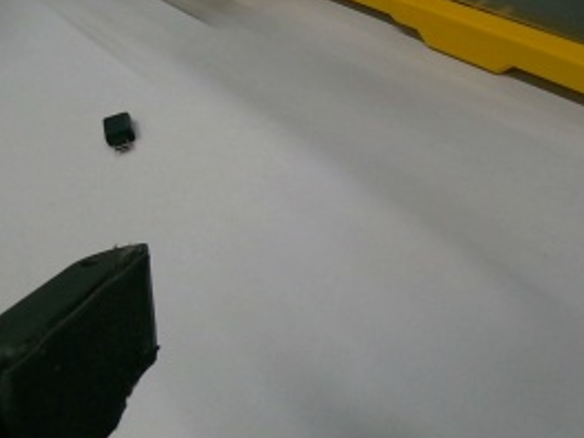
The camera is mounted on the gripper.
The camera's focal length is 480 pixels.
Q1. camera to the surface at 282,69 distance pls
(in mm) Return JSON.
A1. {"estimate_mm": 293}

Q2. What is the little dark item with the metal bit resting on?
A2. It is resting on the pale grey-white surface.

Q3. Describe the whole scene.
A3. A plain, pale grey-white surface fills most of the view, with soft shadows across it. A small dark block-like object with a bit of metal at one end lies towards the upper left, and part of a yellow-edged object shows at the top right. A large dark shape, probably the gripper's finger, comes in from the lower left.

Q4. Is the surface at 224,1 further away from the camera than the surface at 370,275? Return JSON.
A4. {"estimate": true}

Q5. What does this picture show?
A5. It shows a pale surface with a small dark object on it, a dark gripper finger at the lower left and a yellow edge at the top right.

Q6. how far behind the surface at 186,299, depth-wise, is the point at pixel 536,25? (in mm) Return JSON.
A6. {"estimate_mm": 41}

